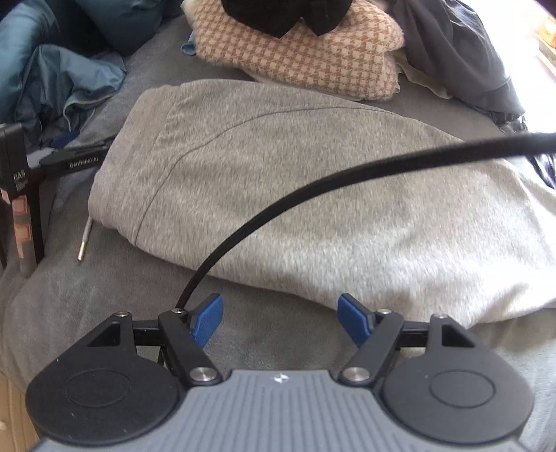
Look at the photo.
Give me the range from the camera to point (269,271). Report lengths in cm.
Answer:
18.6 centimetres or so.
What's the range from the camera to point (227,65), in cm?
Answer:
The depth is 26.0 centimetres.
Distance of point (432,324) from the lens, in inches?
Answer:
That's 3.1 inches.
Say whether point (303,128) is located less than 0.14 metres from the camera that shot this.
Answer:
no
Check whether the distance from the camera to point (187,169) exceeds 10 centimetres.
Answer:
yes
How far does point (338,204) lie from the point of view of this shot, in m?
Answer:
0.216 metres.
